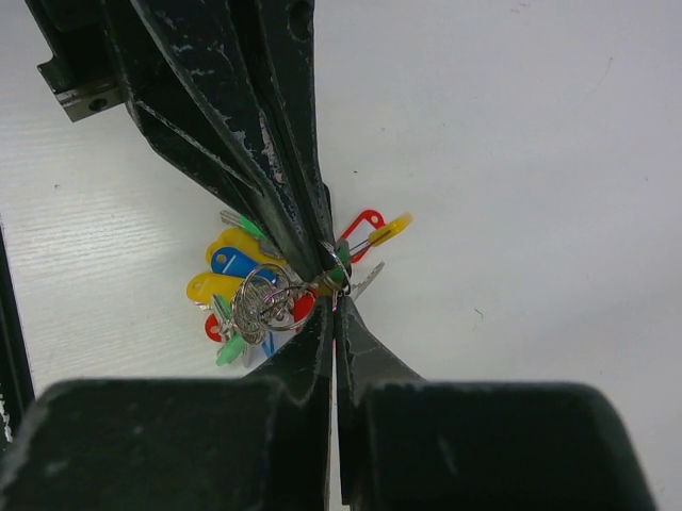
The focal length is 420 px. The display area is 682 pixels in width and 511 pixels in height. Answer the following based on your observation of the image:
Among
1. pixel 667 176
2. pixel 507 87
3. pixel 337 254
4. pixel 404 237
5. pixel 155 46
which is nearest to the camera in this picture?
pixel 155 46

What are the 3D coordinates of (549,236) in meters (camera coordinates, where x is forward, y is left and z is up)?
(0.369, -0.186, 0.018)

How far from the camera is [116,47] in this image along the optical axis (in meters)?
0.105

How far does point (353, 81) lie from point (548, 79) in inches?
8.05

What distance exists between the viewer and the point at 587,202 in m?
0.389

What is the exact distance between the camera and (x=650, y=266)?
1.315 feet

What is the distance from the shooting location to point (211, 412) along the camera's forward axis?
3.2cm

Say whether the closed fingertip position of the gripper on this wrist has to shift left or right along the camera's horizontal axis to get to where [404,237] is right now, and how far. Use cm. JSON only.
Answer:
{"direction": "right", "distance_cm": 5.1}

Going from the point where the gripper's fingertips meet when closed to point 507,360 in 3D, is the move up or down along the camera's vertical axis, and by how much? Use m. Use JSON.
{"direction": "down", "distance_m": 0.067}

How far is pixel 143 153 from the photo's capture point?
278 mm

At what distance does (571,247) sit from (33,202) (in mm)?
418

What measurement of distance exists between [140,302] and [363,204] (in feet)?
0.560

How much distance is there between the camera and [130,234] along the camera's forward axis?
0.878ft

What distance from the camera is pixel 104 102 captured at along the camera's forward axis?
137 millimetres

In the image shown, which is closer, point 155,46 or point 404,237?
point 155,46

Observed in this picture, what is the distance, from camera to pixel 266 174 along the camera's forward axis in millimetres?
117

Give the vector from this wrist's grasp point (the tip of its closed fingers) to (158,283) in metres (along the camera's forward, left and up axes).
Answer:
(0.118, 0.116, 0.000)

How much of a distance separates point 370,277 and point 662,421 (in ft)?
1.019

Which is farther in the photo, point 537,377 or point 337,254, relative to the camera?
point 537,377

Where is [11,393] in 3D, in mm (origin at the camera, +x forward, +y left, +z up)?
(235, 188, -78)

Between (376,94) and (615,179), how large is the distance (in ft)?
0.840

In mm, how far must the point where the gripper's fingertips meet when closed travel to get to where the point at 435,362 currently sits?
194

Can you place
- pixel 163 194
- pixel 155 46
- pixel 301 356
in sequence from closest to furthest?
pixel 301 356
pixel 155 46
pixel 163 194

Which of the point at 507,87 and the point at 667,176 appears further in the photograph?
the point at 667,176

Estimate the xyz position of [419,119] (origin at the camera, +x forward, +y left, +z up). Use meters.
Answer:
(0.348, -0.066, 0.115)

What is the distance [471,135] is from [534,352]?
0.632 ft

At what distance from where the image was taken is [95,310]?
0.836 ft
